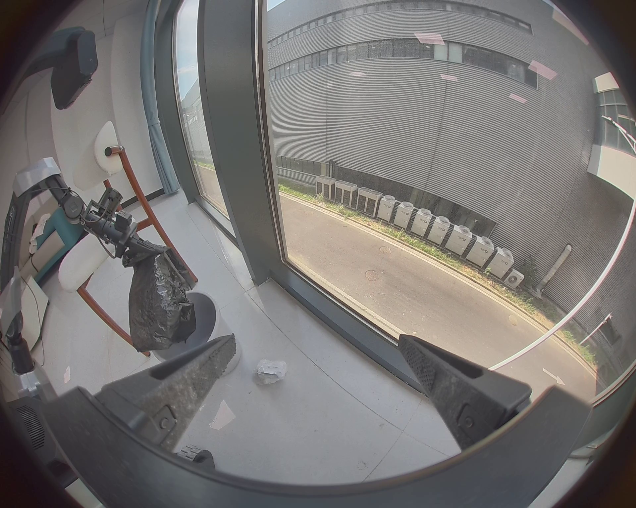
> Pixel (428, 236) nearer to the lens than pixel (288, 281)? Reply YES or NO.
YES
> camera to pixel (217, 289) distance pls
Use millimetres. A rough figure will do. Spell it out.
seven hundred seven millimetres
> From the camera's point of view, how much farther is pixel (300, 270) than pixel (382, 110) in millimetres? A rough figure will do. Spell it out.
four hundred sixty-eight millimetres
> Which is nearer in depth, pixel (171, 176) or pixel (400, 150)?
pixel (400, 150)
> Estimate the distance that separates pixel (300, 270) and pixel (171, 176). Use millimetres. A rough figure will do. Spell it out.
two thousand one hundred fifty-five millimetres
